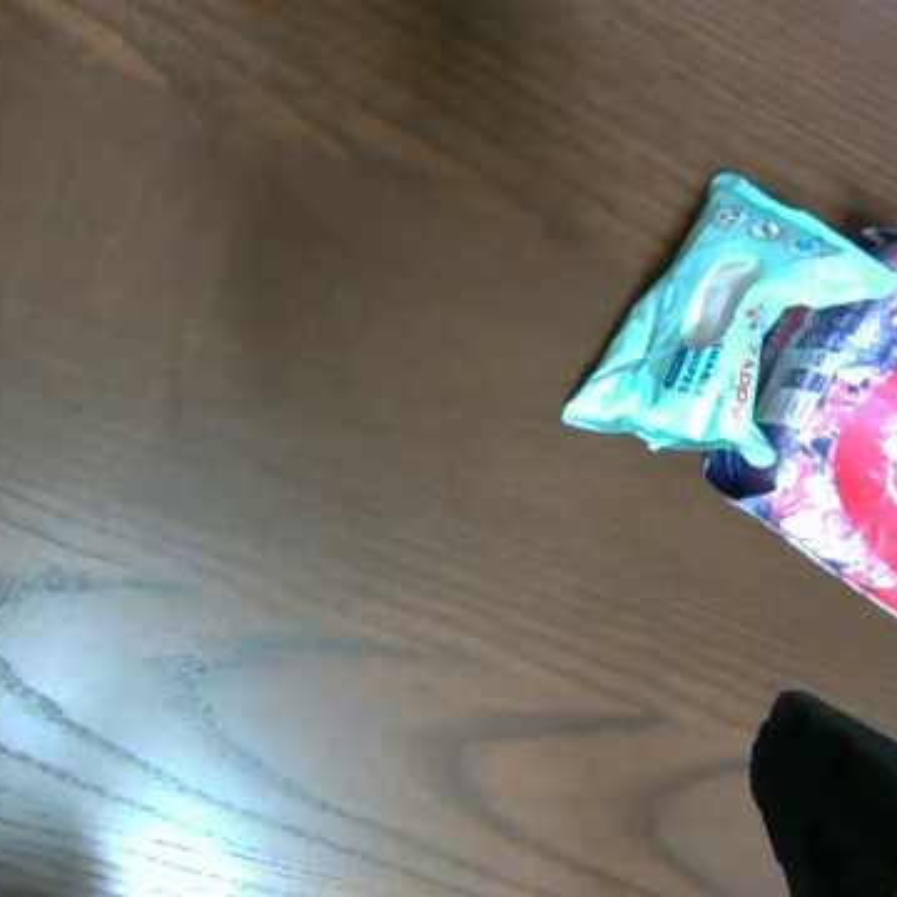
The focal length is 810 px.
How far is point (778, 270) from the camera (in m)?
0.304
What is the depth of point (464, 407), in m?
0.337
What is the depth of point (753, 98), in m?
0.355
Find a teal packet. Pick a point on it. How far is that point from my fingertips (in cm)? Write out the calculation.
Where the fingertips would meet: pixel (358, 737), depth ≈ 9.5 cm
Teal packet: pixel (763, 262), depth ≈ 30.7 cm
Forward = object depth - fingertip depth = 30.7 - 9.5 = 21.2 cm
Right of the fingertips ≈ 15.2 cm
Down from the fingertips ≈ -10.5 cm
Distance = √(forward² + right² + down²) = √(21.2² + 15.2² + (-10.5)²) = 28.1 cm
